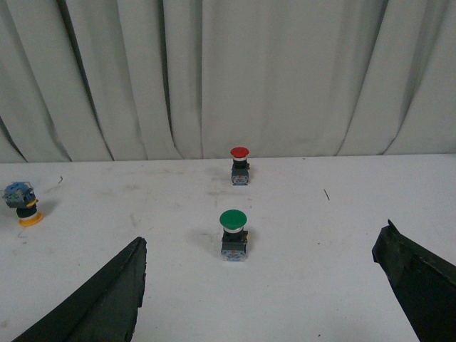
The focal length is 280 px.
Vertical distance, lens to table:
33.2 cm
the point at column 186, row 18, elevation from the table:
31.4 cm
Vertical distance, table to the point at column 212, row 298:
0.0 cm
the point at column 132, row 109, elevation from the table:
14.1 cm
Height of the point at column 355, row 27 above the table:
28.8 cm
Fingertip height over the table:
26.1 cm
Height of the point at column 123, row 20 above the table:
31.6 cm
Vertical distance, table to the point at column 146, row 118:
12.2 cm
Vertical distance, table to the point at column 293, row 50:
25.2 cm
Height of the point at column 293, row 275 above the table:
0.0 cm
